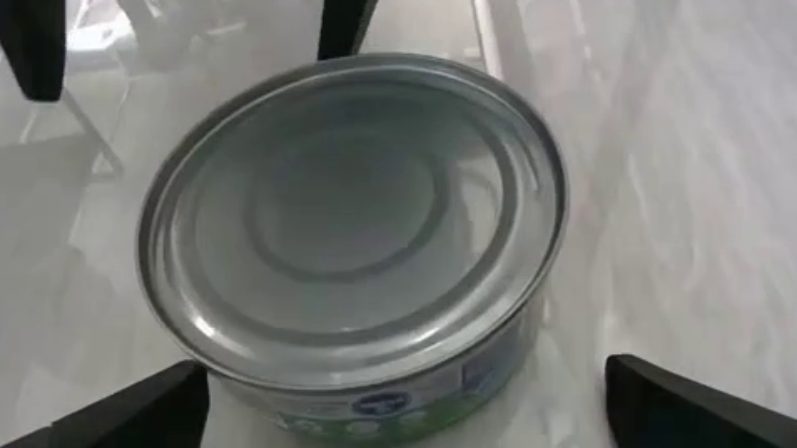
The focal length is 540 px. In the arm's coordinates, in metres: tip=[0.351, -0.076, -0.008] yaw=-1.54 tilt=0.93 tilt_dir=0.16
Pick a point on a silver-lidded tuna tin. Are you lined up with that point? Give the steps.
Silver-lidded tuna tin: pixel (351, 223)
Going straight down, the gripper lands at: (408, 381)
Error right in the image ≈ -0.007 m
Error up in the image ≈ 0.016 m
Image right, in the arm's axes = (cos(yaw), sin(yaw)) = (cos(-1.54), sin(-1.54)) = (0.031, -1.000)
Image up, in the arm's axes = (-sin(yaw), cos(yaw)) = (1.000, 0.031)
Move = error right · image right + error up · image up = -0.007 · (0.031, -1.000) + 0.016 · (1.000, 0.031) = (0.016, 0.007) m
Goal = tip + move = (0.351, -0.076) + (0.016, 0.007) = (0.367, -0.069) m
Length of the move = √(0.016² + 0.007²) = 0.017 m
Lined up (within 0.02 m)? 0.017 < 0.02, so yes
